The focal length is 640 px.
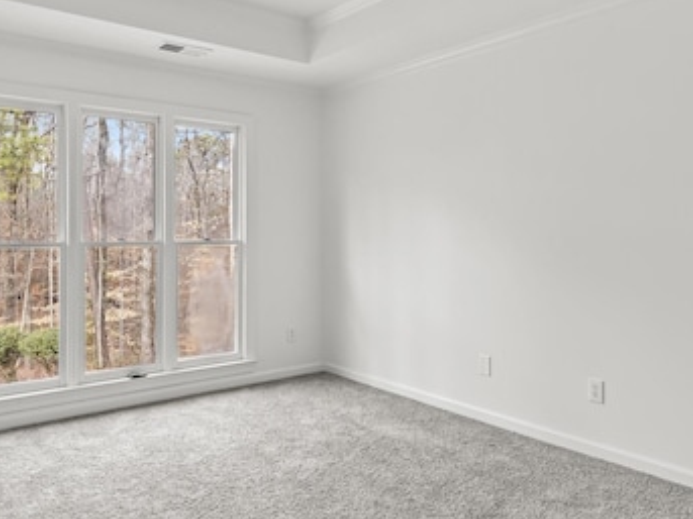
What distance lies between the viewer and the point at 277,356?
5.17 metres

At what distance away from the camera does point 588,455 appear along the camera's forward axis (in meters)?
3.54

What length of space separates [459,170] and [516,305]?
3.15 ft

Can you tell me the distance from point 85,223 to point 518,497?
3.11 metres

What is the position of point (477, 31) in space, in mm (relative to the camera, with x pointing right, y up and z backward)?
(780, 1371, -3832)

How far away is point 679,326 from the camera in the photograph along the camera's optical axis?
125 inches

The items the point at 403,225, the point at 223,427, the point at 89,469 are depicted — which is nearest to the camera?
the point at 89,469

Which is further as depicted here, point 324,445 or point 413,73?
point 413,73

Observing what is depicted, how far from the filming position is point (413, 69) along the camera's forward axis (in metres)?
4.48

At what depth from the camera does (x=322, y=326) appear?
17.8 ft

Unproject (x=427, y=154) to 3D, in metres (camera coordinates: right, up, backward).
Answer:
(0.55, 0.73, -4.43)

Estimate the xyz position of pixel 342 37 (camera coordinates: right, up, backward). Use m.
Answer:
(-0.03, 1.47, -4.18)

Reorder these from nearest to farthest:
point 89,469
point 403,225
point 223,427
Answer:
point 89,469, point 223,427, point 403,225

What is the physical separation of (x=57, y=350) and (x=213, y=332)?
1174mm

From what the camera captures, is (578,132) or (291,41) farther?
(291,41)

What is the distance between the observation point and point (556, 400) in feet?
12.2

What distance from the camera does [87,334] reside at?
4.22 meters

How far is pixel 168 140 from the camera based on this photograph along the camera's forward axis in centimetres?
450

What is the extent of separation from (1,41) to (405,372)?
3.46 metres

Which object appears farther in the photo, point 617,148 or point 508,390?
point 508,390

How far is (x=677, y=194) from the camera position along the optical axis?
315cm

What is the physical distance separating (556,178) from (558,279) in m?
0.57

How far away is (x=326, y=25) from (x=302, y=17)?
189 millimetres
